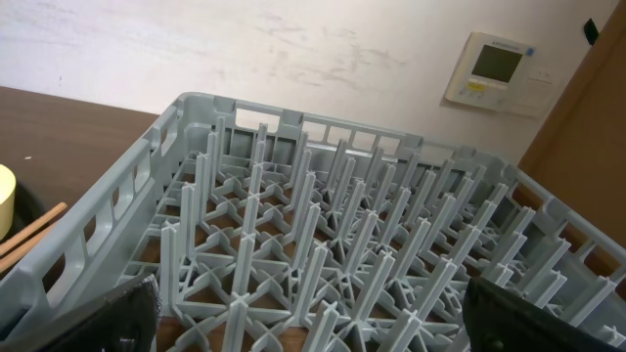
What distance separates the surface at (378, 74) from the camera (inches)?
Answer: ~23.3 inches.
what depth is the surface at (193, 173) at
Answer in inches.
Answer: ~16.9 inches.
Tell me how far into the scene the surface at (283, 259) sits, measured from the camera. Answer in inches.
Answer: ~12.6 inches.
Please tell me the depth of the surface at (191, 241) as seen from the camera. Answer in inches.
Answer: ~11.5 inches.
